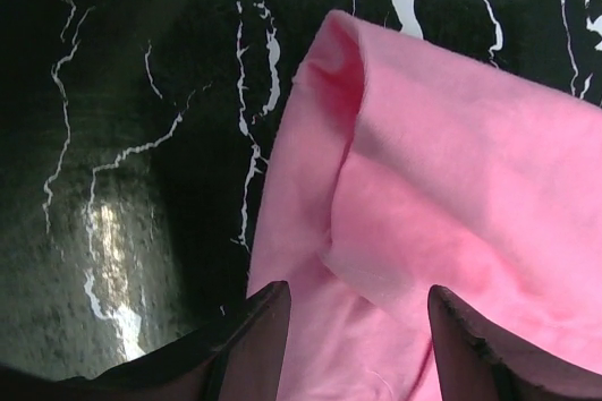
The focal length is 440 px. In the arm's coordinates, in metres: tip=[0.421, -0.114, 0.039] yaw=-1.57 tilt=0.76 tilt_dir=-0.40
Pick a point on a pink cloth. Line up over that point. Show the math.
Pink cloth: pixel (426, 167)
Spot straight below the gripper: (345, 287)
Gap right in the image ≈ 0.016 m
Gap up in the image ≈ 0.044 m
Image right, in the arm's axes = (cos(yaw), sin(yaw)) = (cos(-1.57), sin(-1.57)) = (0.001, -1.000)
Image up, in the arm's axes = (-sin(yaw), cos(yaw)) = (1.000, 0.001)
Move = gap right × image right + gap up × image up = 0.016 × (0.001, -1.000) + 0.044 × (1.000, 0.001) = (0.044, -0.016) m
Target = tip + move = (0.421, -0.114) + (0.044, -0.016) = (0.465, -0.130) m
Length of the move = √(0.044² + (-0.016)²) = 0.047 m
Lined up before moving (within 0.02 m)? 0.047 ≥ 0.02, so no
